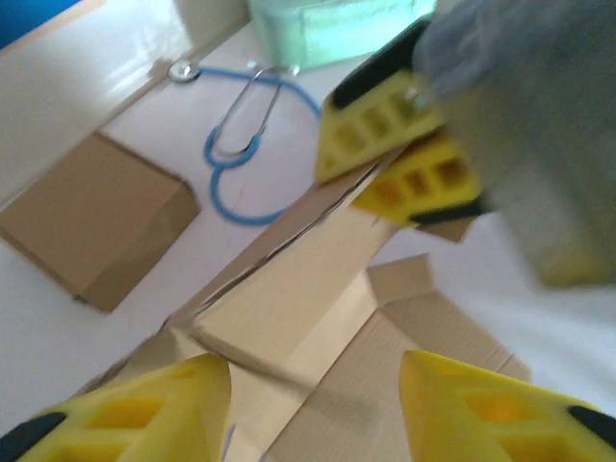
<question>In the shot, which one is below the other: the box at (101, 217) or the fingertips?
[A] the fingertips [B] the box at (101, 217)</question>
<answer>[A] the fingertips</answer>
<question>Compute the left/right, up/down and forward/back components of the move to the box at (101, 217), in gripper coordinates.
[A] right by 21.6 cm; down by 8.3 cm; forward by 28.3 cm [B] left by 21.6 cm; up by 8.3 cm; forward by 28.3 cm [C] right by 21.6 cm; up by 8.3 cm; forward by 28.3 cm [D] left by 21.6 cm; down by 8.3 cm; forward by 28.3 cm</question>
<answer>[D] left by 21.6 cm; down by 8.3 cm; forward by 28.3 cm</answer>
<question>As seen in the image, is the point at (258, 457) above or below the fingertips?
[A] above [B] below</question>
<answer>[B] below</answer>
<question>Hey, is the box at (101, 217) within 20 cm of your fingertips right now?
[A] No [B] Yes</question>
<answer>[A] No</answer>
